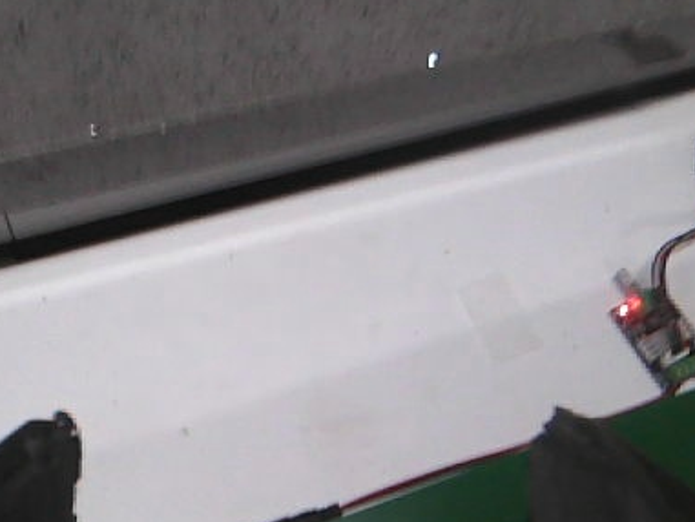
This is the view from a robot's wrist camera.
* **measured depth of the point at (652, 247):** 50.2 cm
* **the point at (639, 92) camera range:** 55.8 cm
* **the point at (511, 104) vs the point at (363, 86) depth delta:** 8.3 cm
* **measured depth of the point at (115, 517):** 39.4 cm
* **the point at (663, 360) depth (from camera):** 45.8 cm
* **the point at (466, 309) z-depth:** 46.9 cm
